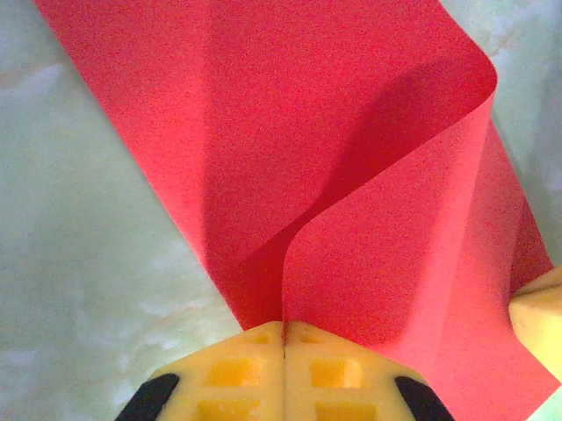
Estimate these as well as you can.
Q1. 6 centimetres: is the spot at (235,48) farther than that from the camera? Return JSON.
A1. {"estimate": true}

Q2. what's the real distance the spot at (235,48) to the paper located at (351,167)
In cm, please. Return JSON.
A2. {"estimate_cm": 4.4}

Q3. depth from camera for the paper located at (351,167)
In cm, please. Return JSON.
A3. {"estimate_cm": 9.7}

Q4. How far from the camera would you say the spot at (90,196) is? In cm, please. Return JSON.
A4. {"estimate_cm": 8.2}

